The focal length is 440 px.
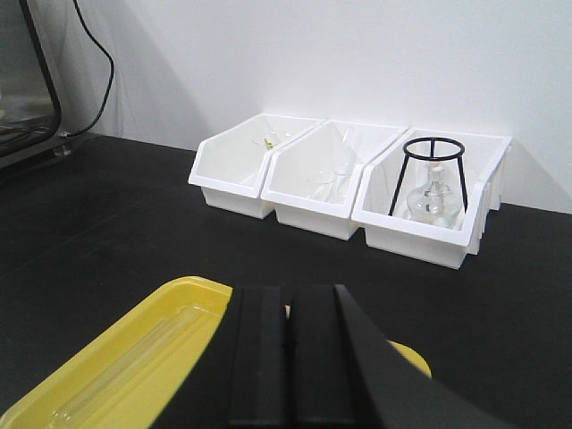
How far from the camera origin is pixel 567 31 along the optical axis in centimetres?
58.4

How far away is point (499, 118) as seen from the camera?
2.221 ft

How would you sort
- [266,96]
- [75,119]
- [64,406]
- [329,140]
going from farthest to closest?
[75,119]
[266,96]
[329,140]
[64,406]

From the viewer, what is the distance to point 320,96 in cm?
83.4

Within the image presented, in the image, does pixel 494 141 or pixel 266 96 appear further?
pixel 266 96

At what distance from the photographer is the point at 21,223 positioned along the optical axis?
825 millimetres

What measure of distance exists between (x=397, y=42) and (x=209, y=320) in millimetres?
513

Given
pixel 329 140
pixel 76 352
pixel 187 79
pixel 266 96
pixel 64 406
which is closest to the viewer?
pixel 64 406

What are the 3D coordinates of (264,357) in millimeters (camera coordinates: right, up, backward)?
(-4, -29, -83)

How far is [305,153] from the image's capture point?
76.3 centimetres

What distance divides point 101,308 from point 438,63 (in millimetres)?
606

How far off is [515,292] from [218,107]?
2.285ft

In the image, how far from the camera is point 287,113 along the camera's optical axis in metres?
0.89

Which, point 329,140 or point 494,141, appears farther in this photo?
point 329,140

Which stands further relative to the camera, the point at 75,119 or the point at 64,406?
the point at 75,119

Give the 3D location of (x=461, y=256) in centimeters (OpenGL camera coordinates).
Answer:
(22.6, -7.4, -57.1)

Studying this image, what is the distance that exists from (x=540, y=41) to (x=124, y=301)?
0.66 m

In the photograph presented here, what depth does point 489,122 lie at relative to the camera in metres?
0.69

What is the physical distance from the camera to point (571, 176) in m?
0.66

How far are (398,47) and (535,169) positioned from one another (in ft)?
0.93

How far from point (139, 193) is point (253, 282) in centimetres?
41.0

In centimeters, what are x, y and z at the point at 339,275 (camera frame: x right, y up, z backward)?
(7.1, -10.2, -59.3)

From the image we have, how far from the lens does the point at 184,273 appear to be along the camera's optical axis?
632 mm
